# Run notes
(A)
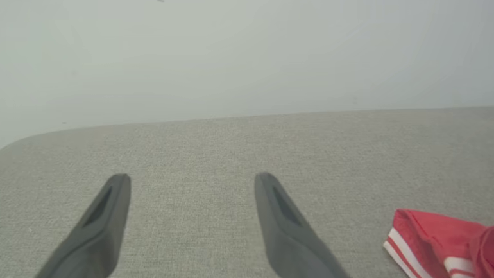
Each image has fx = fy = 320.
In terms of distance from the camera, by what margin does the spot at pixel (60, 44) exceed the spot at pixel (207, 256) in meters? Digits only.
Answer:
0.374
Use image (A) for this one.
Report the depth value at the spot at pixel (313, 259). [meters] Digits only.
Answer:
0.072
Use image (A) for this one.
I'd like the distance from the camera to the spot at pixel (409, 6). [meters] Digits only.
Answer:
0.617
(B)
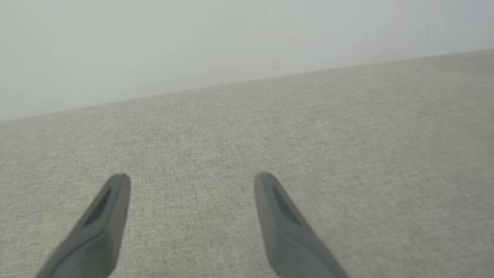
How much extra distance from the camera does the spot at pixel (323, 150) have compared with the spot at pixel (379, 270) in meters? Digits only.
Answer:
0.074
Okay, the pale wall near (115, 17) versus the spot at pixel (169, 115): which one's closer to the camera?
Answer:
spot at pixel (169, 115)
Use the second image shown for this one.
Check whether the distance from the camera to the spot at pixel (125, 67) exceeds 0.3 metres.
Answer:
Yes.
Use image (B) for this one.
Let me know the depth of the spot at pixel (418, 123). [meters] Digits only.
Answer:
0.235
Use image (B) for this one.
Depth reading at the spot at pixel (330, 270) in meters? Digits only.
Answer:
0.069
